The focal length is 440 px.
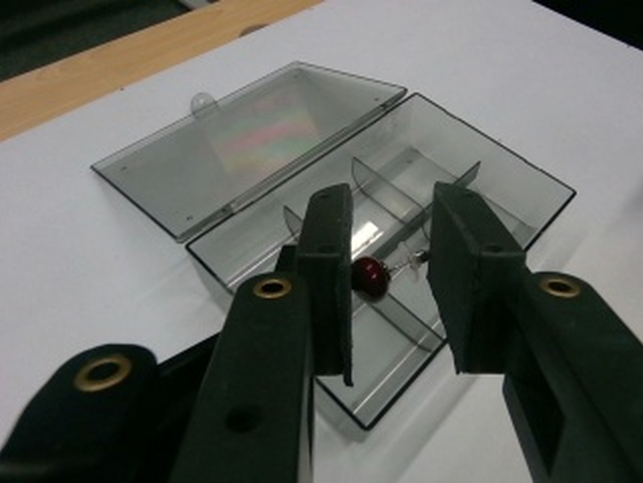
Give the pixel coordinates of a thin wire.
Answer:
(400,266)

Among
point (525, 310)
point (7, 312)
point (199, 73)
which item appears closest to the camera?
point (525, 310)

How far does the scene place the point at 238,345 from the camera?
64 millimetres

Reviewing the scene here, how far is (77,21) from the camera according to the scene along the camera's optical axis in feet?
5.150

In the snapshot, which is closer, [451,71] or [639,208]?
[639,208]

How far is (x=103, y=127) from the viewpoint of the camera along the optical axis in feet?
1.101

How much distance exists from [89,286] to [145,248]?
1.43 inches

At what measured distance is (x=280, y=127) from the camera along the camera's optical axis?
1.102 ft

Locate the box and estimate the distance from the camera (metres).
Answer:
[539,182], 0.253 metres

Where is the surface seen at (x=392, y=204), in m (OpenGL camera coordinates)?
(0.046, 0.024, -0.277)

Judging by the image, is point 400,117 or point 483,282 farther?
point 400,117

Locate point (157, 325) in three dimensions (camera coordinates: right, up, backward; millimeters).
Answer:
(-88, -45, -245)

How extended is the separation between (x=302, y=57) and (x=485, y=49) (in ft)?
0.574

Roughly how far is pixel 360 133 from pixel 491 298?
0.212m

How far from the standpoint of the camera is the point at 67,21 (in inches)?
61.75

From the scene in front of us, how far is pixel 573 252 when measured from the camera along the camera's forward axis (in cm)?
27.2

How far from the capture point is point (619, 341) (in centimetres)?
5.8

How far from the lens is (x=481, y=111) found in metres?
0.352

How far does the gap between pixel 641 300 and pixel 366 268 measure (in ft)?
0.797
